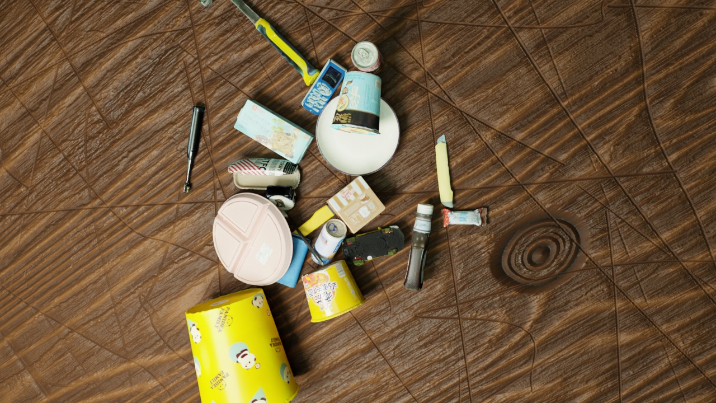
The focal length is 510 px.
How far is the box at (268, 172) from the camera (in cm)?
120.8
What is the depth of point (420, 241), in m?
1.154
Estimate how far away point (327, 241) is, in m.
1.151
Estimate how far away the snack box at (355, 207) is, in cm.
117.0
